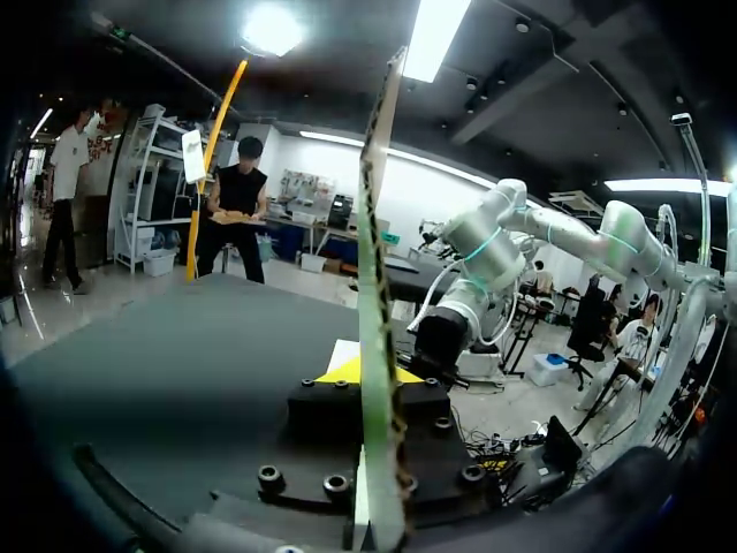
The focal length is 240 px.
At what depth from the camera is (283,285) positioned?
3.08 metres

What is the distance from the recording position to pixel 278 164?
4.58 meters

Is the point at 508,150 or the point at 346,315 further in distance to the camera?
the point at 508,150

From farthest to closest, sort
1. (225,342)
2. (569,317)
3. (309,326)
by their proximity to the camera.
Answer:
1. (569,317)
2. (309,326)
3. (225,342)

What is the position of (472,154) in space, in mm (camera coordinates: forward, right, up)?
(4287, 2098, 2374)

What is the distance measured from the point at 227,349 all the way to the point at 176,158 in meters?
3.32

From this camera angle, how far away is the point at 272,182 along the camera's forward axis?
181.88 inches

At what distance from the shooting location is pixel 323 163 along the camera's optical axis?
15.141 ft

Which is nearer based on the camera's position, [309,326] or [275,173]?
[309,326]

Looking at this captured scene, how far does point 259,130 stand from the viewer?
4013 millimetres

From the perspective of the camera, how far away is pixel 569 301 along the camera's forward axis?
4.82m

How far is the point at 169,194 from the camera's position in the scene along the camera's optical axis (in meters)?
2.17

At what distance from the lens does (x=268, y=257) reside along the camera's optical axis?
3.92 meters

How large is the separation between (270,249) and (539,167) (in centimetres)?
573.7

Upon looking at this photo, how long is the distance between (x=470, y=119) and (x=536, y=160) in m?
2.08

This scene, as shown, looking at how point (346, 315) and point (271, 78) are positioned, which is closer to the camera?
point (346, 315)

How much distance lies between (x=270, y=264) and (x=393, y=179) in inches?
113.48

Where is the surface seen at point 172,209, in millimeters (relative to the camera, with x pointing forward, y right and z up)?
(2283, -2546, 789)

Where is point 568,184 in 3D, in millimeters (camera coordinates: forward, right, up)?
(3741, 4297, 1861)

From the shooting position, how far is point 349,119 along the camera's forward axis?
4151 millimetres

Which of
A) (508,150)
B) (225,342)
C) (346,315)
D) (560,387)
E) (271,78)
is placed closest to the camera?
(225,342)

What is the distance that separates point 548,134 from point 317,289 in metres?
4.41

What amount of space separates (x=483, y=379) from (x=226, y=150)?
14.956 feet
